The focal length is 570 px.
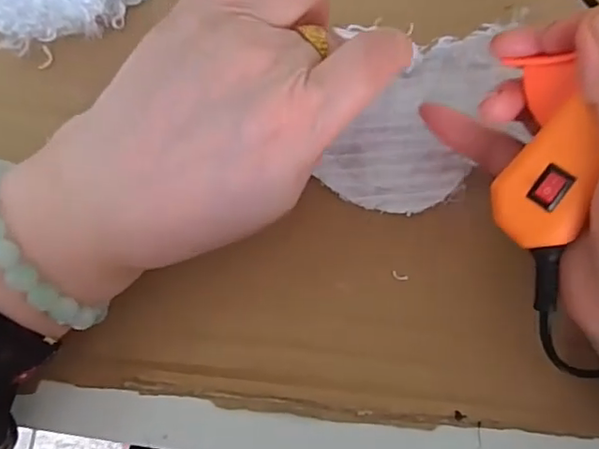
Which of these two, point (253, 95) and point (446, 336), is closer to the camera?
point (253, 95)

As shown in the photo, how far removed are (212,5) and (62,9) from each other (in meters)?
0.096

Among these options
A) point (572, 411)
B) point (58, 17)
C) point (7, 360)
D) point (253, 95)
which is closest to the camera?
point (253, 95)

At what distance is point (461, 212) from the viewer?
0.821 feet

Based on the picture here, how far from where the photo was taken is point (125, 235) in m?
0.202

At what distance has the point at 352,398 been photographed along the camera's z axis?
0.244 m

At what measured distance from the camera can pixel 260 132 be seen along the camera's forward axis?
0.189m

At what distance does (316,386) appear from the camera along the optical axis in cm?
24.4

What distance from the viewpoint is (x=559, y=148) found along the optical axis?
0.198 m

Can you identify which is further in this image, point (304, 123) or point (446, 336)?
point (446, 336)

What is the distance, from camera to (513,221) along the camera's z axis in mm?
207

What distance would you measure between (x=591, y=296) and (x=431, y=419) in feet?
0.290

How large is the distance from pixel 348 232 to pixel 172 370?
0.096 m

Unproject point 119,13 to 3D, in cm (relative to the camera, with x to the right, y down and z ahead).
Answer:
(-8.0, -9.5, 26.9)

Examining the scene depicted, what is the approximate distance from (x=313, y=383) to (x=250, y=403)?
2.9 cm

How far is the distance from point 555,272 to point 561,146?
4.7cm

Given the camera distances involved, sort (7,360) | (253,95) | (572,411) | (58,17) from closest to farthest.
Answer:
(253,95), (7,360), (572,411), (58,17)

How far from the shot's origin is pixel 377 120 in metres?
0.262

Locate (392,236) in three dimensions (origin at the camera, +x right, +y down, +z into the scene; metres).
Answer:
(0.043, 0.006, 0.253)

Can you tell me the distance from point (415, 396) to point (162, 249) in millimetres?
125

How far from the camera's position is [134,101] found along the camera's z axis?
197 millimetres

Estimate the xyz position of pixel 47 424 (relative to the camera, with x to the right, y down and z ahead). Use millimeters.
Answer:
(-106, 86, 250)

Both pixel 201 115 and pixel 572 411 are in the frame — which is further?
pixel 572 411
